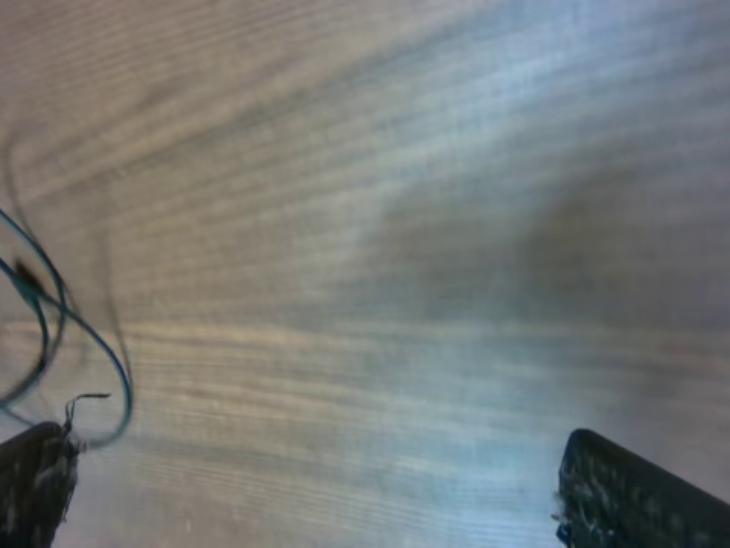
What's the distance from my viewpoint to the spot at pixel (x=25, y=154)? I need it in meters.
0.270

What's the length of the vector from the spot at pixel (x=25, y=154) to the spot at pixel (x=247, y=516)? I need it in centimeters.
24.6

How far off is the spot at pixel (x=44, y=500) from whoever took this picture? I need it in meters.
0.080

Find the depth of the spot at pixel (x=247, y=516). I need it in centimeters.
27.7

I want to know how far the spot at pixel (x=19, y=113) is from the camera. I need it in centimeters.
26.4

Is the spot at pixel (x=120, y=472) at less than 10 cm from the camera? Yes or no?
no

